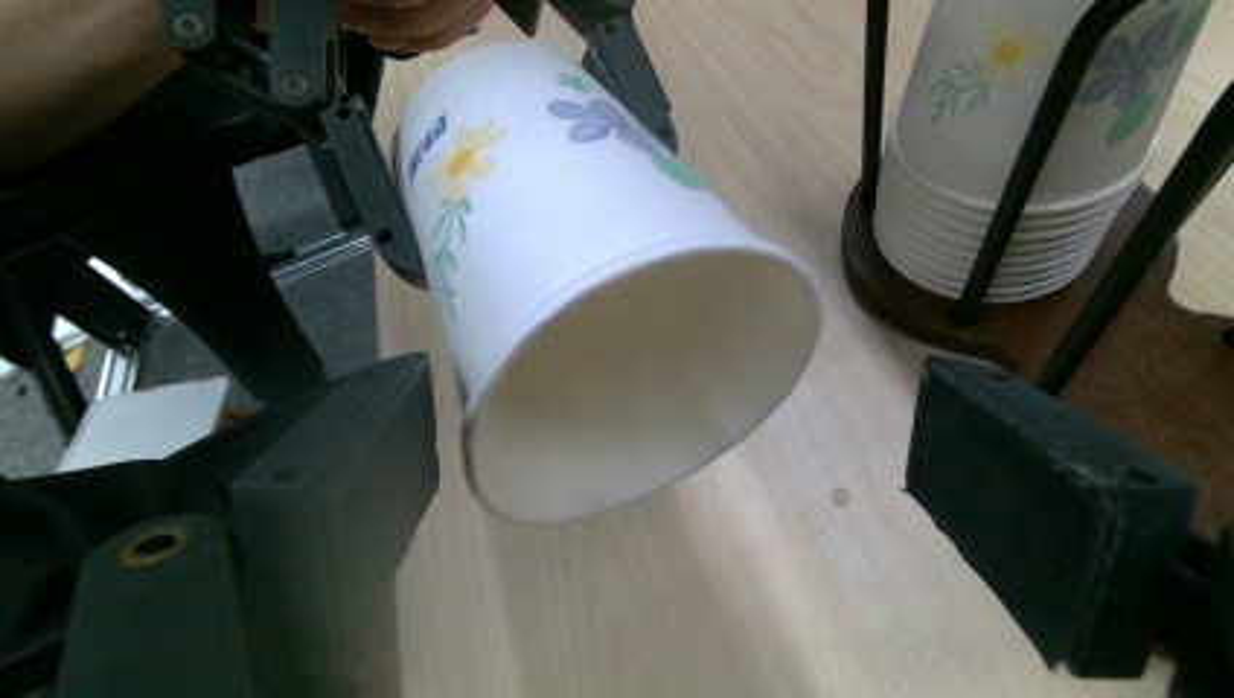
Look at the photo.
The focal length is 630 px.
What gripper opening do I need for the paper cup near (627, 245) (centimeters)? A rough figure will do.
5 cm
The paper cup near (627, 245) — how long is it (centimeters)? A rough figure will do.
9 cm
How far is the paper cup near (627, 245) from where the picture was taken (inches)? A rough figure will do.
3 in
